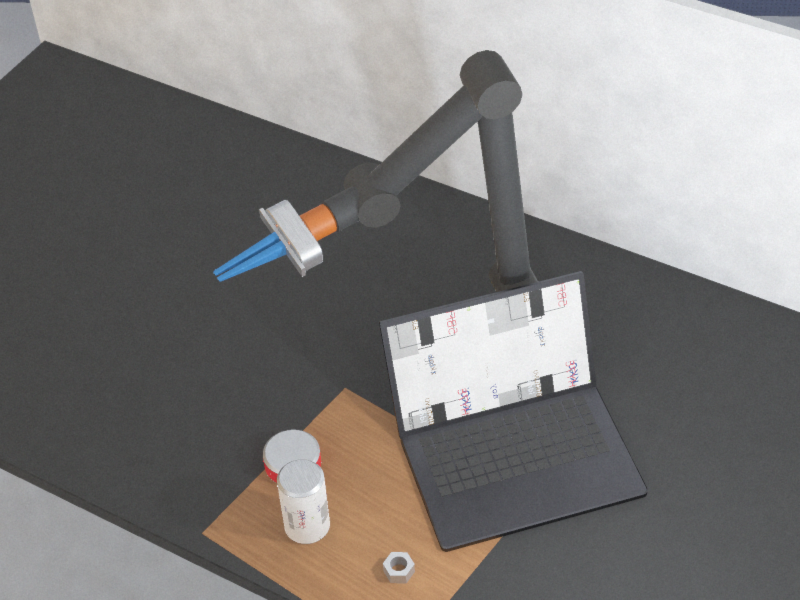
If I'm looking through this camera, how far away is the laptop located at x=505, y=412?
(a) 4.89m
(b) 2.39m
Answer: (b)
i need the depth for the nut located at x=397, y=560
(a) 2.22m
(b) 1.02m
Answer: (a)
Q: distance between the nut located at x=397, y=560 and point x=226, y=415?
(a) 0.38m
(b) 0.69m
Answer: (a)
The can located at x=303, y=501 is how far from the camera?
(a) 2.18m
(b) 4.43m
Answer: (a)
